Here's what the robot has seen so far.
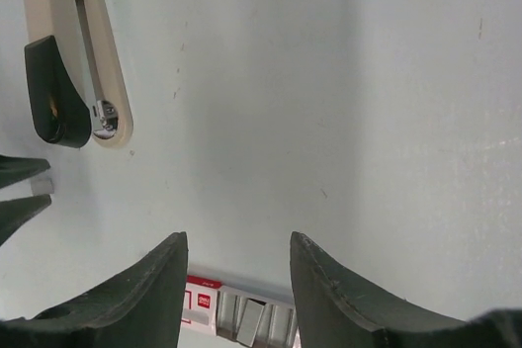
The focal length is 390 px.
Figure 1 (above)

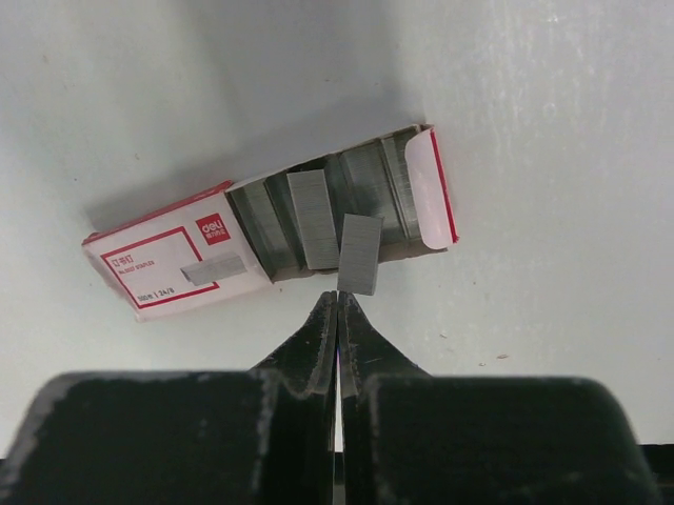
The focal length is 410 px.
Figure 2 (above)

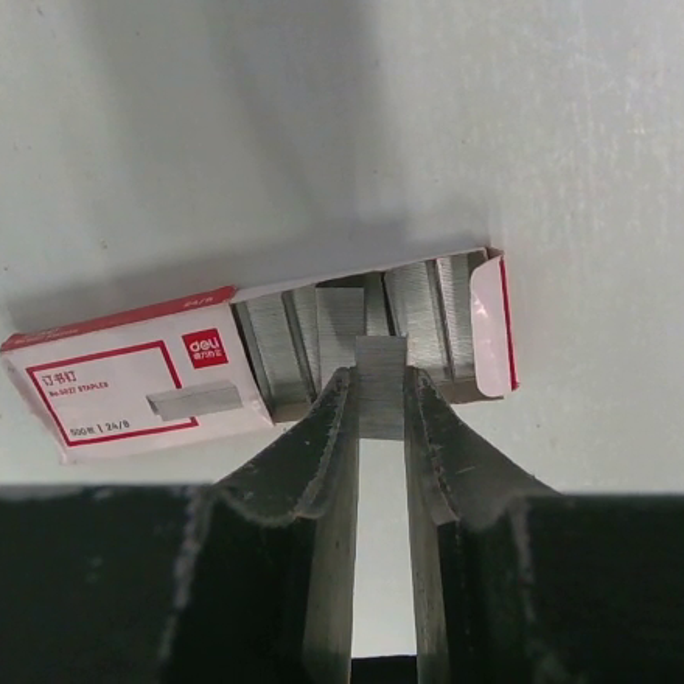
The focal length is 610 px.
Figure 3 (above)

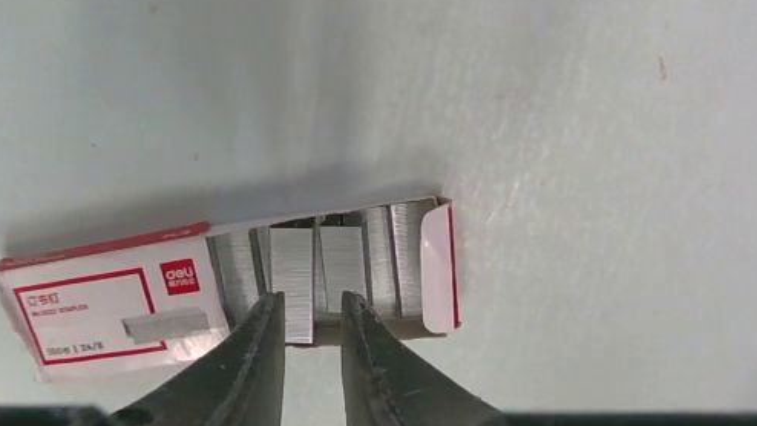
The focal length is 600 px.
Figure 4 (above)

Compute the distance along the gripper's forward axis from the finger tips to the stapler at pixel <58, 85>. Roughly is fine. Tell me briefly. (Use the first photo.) Something like 12 centimetres.
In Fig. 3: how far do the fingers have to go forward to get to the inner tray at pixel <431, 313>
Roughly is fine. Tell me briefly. Approx. 2 centimetres.
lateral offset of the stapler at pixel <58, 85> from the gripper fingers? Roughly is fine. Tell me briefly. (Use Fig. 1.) Roughly 11 centimetres to the left.
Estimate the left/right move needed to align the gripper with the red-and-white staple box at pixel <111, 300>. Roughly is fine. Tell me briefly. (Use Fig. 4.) Close to 6 centimetres to the left.
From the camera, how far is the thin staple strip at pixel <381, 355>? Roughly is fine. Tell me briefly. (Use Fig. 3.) The thin staple strip at pixel <381, 355> sits about 15 centimetres away.
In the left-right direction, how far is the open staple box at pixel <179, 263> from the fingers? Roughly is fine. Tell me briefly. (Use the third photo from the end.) Probably 6 centimetres to the left.
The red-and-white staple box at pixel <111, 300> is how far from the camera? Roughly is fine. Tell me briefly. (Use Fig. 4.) Depth: 17 centimetres.
